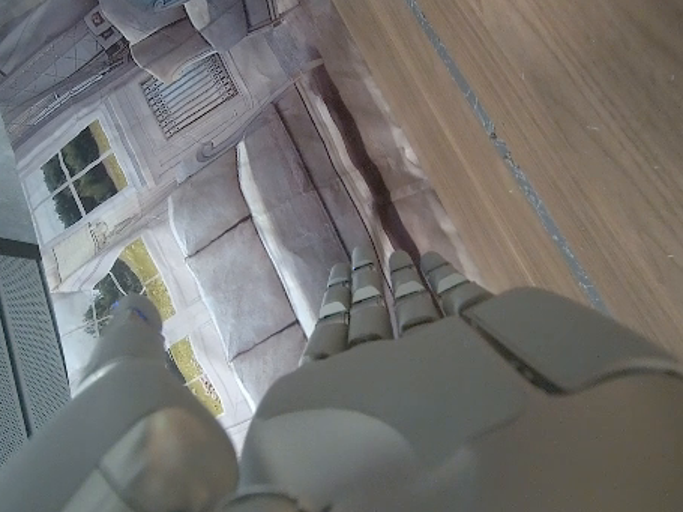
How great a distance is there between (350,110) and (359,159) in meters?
0.093

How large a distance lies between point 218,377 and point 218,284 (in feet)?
0.492

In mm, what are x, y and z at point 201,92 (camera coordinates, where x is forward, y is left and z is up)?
(719, 303, 324)

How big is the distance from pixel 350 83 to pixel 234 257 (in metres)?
0.369

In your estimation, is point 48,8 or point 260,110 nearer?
point 260,110

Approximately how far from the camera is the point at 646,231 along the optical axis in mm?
210

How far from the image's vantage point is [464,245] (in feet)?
1.849

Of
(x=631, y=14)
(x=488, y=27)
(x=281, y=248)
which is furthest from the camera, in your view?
(x=281, y=248)

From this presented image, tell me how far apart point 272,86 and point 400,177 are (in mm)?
321

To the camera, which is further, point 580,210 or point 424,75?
point 424,75

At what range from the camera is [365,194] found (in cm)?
58.2

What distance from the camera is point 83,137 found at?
737mm

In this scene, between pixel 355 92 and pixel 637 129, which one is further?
pixel 355 92

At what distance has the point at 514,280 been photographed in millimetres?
434

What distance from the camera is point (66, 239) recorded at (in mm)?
723

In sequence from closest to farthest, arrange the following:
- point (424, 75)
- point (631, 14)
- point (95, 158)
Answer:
point (631, 14)
point (424, 75)
point (95, 158)

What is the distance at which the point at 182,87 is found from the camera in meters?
0.722

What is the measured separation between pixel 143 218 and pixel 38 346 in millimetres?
1076

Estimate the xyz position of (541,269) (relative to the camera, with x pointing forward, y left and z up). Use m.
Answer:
(0.354, -0.206, -0.013)

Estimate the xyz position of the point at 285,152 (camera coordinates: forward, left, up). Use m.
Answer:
(0.590, 0.099, 0.168)

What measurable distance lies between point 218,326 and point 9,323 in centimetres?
120.5

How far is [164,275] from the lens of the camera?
1.961 feet

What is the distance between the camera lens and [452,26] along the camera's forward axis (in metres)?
0.314
